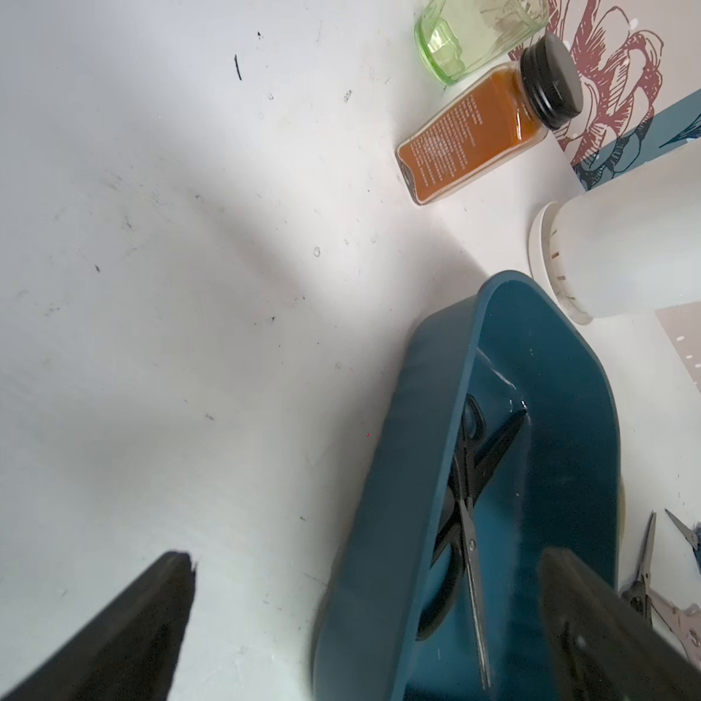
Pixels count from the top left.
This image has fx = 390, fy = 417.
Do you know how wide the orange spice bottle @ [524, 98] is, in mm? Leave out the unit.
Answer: 44
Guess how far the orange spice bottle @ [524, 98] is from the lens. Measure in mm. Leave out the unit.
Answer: 211
